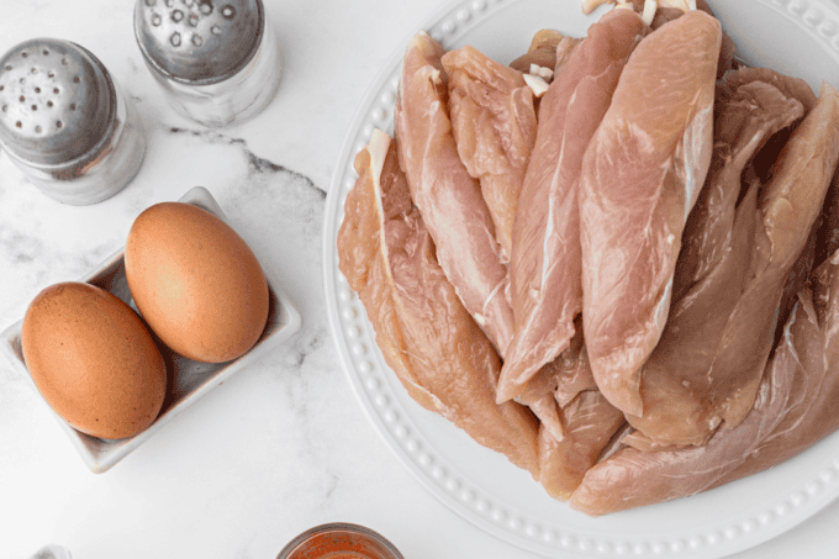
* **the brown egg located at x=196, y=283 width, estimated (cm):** 4.1
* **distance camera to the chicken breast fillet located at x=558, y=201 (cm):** 40.1
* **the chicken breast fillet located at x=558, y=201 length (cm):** 12.5
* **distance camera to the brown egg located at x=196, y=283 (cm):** 41.4
